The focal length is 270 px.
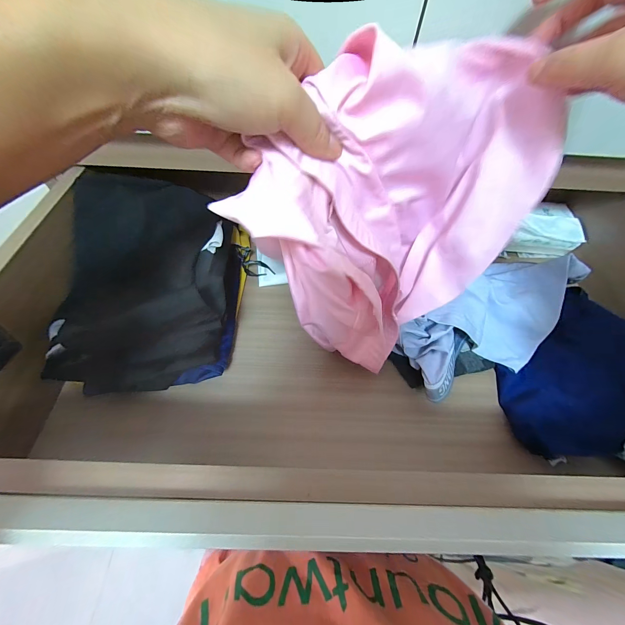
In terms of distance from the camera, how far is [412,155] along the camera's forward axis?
0.635ft

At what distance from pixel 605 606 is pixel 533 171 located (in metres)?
1.210

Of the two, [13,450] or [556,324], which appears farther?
[556,324]

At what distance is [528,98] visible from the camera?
0.196m

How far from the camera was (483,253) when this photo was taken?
236 millimetres

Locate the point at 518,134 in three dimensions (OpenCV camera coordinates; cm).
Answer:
(15.8, -13.7, 20.5)

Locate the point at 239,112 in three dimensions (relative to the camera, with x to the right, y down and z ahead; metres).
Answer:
(-0.033, -0.090, 0.120)

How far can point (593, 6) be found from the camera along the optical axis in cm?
17.4

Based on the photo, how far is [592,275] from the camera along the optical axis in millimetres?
411

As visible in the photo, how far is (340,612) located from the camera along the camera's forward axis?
17.3cm

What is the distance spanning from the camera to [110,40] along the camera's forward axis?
92mm

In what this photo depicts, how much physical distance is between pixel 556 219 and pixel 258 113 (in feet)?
1.704

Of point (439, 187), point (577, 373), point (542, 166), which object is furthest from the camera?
point (577, 373)

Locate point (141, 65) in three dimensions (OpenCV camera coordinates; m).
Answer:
(-0.064, -0.092, 0.100)

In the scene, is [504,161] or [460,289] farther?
[460,289]

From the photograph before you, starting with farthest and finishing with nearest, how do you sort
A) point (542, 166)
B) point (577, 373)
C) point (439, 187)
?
point (577, 373), point (439, 187), point (542, 166)

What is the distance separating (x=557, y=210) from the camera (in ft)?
1.440

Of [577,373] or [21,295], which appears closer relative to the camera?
[21,295]

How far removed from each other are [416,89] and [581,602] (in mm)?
1287

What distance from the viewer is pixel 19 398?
0.276 meters

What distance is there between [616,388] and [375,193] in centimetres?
35.5

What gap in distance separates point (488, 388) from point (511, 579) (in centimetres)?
93.4

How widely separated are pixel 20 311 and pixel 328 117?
34.8 centimetres
